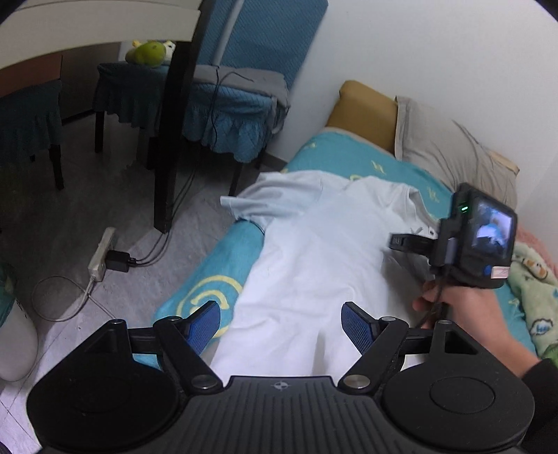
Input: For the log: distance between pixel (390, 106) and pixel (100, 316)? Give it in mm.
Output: about 1135 mm
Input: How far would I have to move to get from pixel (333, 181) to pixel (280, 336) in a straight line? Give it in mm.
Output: about 316 mm
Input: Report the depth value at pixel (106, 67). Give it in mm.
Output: about 638 mm
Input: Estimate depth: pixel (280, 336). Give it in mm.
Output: about 191 mm
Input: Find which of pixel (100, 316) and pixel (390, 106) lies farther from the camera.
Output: pixel (390, 106)
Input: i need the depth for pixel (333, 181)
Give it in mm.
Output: about 436 mm
